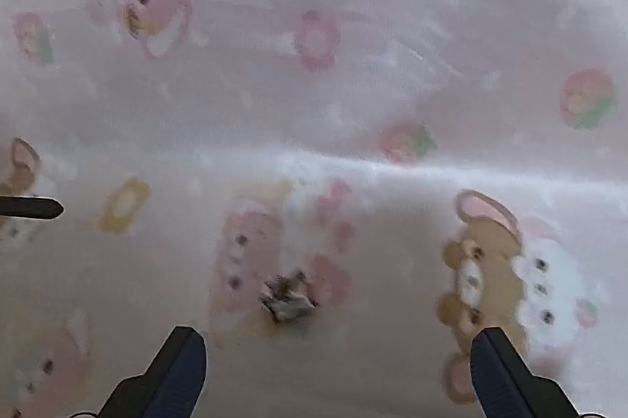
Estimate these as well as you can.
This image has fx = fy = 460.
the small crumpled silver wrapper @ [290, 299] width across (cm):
2.0
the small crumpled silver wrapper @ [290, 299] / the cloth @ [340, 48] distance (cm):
10.1
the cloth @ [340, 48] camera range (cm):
17.7
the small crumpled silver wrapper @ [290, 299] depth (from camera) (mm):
167
